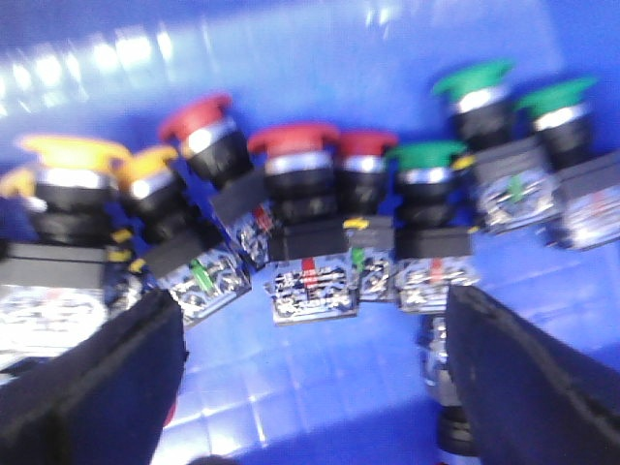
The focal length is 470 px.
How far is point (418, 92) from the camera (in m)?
0.25
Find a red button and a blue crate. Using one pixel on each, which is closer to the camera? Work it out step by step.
Red button: at (297, 138), depth ~ 18.7 cm
Blue crate: at (330, 391), depth ~ 23.6 cm
Compare the depths: 18.7 < 23.6
Closer to the camera: red button
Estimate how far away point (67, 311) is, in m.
0.17
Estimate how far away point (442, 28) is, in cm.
24.9
